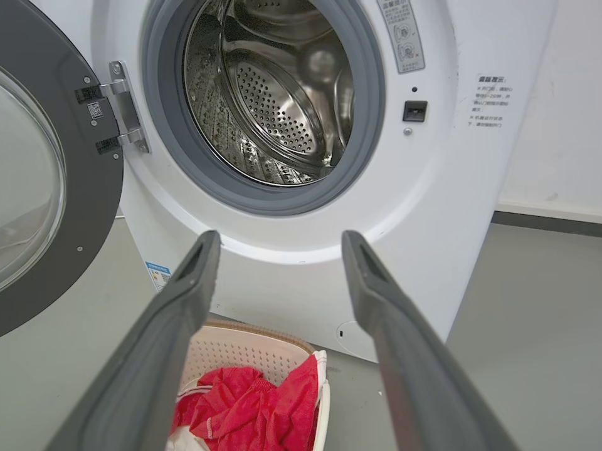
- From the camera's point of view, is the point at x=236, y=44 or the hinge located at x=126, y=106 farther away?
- the point at x=236, y=44
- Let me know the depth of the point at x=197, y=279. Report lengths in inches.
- Close to 3.4 inches.
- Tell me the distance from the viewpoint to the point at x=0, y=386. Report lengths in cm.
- About 58.5 centimetres from the camera.
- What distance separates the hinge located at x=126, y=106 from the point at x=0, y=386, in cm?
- Estimated: 66.1 centimetres.
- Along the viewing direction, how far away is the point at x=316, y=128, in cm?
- Close to 78.8 centimetres.
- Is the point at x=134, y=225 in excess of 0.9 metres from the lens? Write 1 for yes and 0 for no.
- 0
